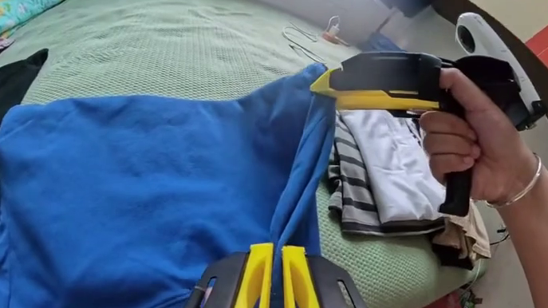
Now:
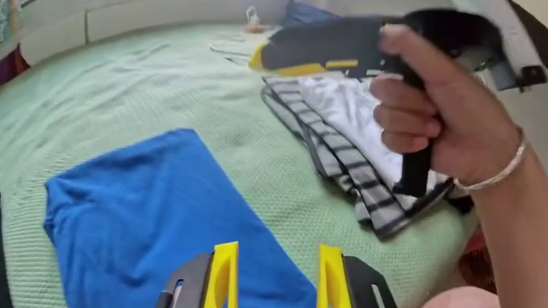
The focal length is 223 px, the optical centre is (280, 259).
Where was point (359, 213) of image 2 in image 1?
[332, 200]
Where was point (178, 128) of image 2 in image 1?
[213, 70]
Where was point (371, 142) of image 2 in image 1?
[376, 151]
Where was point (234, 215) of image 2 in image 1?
[216, 146]
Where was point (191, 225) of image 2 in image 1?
[176, 136]
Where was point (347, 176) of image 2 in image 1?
[336, 166]
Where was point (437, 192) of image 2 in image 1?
[423, 227]
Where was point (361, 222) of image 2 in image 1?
[331, 208]
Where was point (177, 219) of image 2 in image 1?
[167, 126]
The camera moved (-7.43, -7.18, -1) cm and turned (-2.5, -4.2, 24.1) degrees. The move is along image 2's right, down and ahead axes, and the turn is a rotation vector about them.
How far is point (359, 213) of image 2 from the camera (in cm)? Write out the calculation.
Same point in image 1: (332, 200)
Lens distortion: small
Without the rotation = (332, 200) rotated by (2.5, 4.2, -24.1) degrees = (318, 169)
Shift in y = 169 − 213 = -44 px
Pixels from centre = 169 − 259 = -90 px
Depth = (focal length × move down − pixels from centre × move ahead) ÷ shift = (223 × (-7.18) − (-90) × (-1)) ÷ (-44) = (-1601.14 − 90) ÷ (-44) = -1691.14 ÷ (-44) = 38.4 cm
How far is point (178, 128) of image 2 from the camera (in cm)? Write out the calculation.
Same point in image 1: (213, 70)
Lens distortion: too large to triangulate
Depth ≈ 38.6 cm
